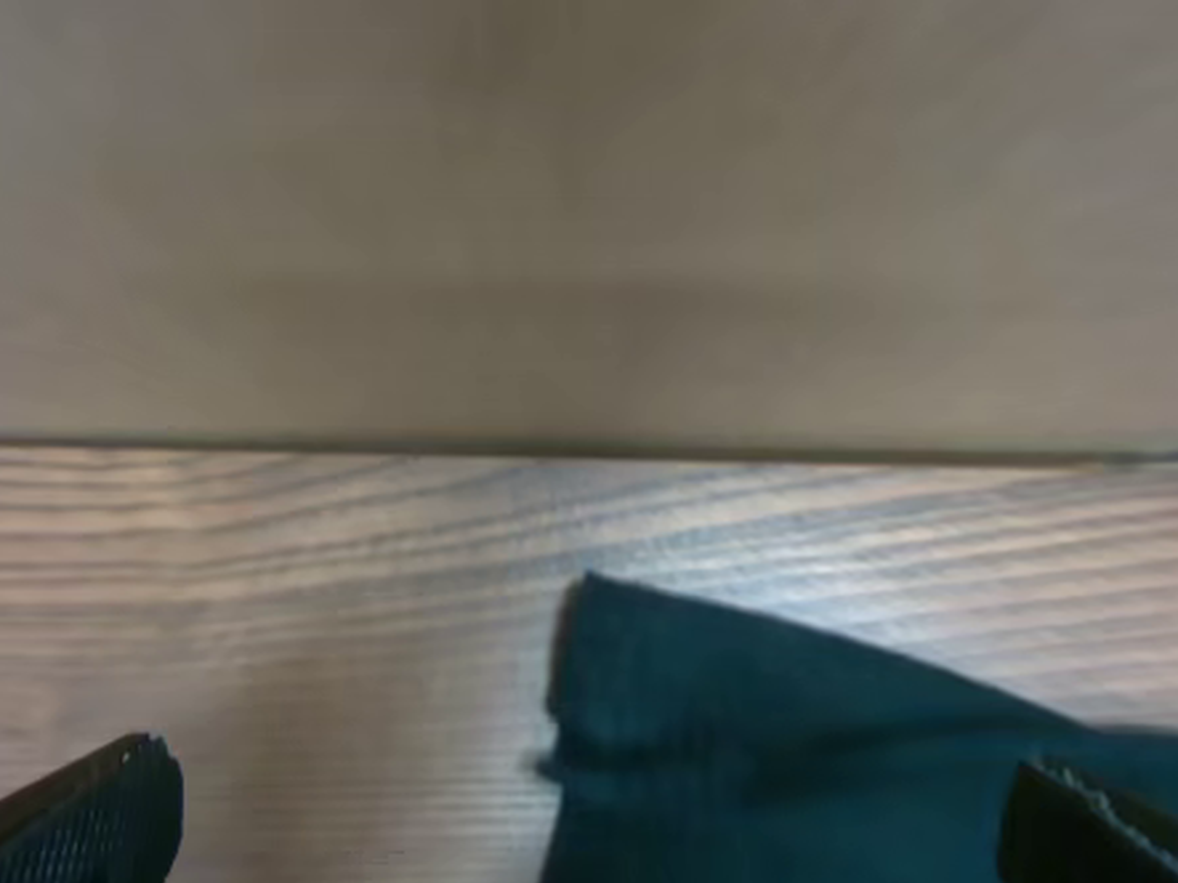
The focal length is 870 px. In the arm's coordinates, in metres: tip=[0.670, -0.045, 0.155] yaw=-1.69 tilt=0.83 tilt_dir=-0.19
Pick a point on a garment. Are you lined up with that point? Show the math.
Garment: at (780, 761)
Going straight down, the gripper lands at: (552, 803)
Gap right in the picture ≈ 0.060 m
Gap up in the picture ≈ 0.011 m
Picture right, in the arm's axes = (cos(yaw), sin(yaw)) = (cos(-1.69), sin(-1.69)) = (-0.119, -0.993)
Picture up, in the arm's axes = (-sin(yaw), cos(yaw)) = (0.993, -0.119)
Move = gap right · picture right + gap up · picture up = 0.060 · (-0.119, -0.993) + 0.011 · (0.993, -0.119) = (0.004, -0.061) m
Target = tip + move = (0.670, -0.045) + (0.004, -0.061) = (0.674, -0.106) m
Length of the move = √(0.004² + (-0.061)²) = 0.061 m
Lined up (within 0.02 m)? 0.061 ≥ 0.02, so no
